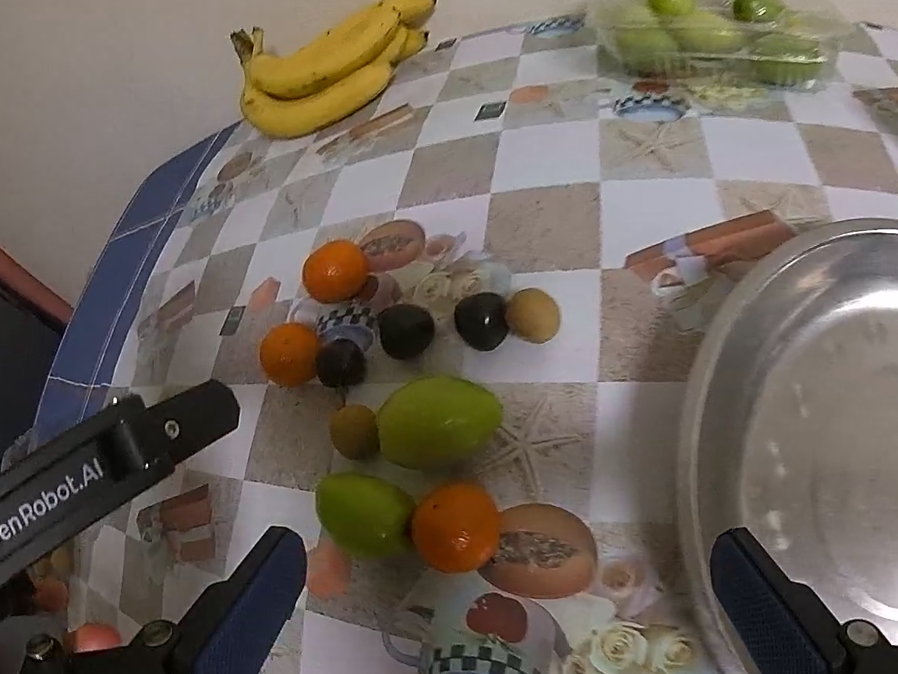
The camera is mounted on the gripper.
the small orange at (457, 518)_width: 35mm.
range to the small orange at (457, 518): 177mm.
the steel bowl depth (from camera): 163mm.
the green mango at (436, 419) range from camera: 193mm.
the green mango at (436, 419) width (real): 52mm.
